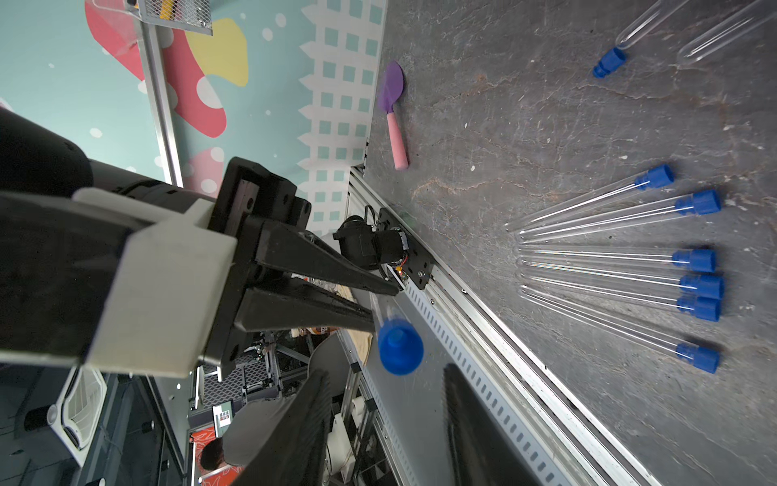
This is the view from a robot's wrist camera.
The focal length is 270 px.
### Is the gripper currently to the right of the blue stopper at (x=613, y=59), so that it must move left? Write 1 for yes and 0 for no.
0

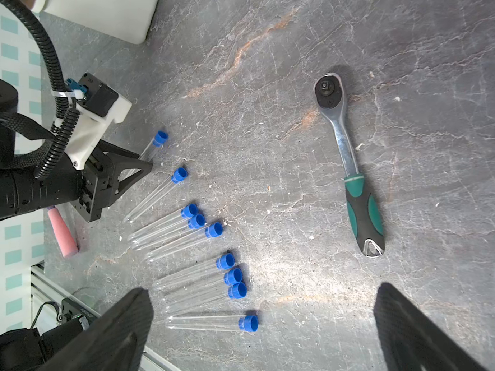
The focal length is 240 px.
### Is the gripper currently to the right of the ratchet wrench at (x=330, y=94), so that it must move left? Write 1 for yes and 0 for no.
0

